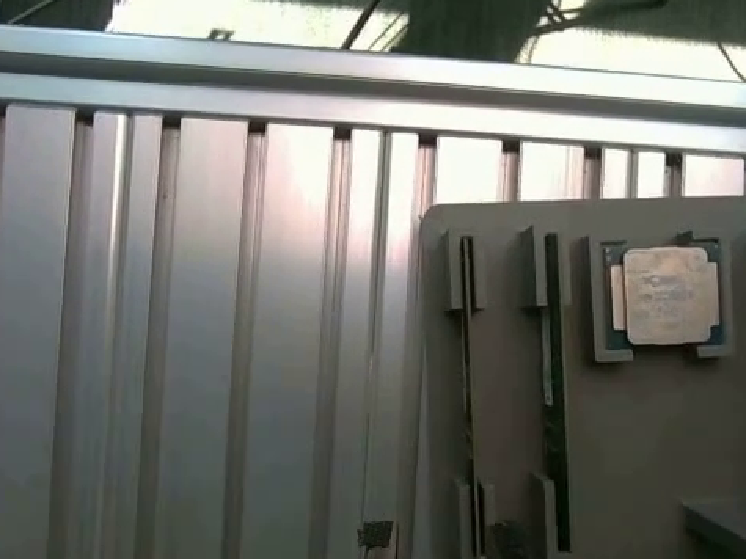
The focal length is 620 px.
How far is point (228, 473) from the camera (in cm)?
28.4
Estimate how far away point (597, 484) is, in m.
0.28
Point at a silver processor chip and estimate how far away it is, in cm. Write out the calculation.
Pixel: (666, 305)
Opposite edges: (613, 295), (716, 295)
Span in pixels = 716 - 613 = 103 px
Actual span ≈ 4.7 cm
Distance from the camera = focal length × actual span / span in pixels = 620 × 4.7 / 103 = 28.3 cm
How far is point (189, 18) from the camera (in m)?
1.13
